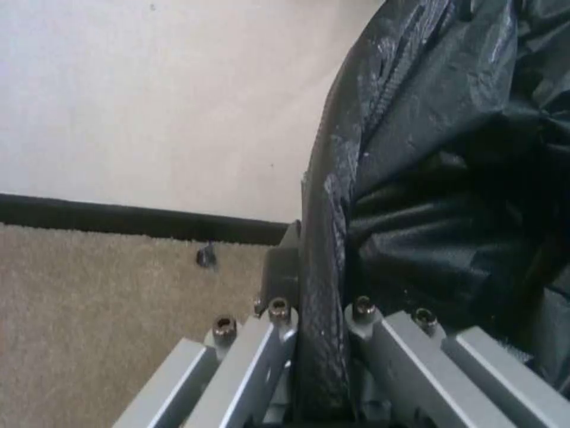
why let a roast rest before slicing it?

Resting helps the meat hold on to its juices so less runs out when you cut it.

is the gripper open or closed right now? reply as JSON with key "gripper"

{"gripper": "closed"}

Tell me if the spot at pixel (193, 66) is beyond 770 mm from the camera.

no

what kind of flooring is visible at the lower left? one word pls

Carpet

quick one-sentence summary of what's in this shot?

Metal gripper fingers are on either side of the rim of a bin lined with a black plastic bag, next to a pale wall with a dark baseboard and beige carpet.

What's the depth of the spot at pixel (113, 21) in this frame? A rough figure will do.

337 mm

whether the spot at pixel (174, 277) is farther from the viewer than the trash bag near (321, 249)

yes

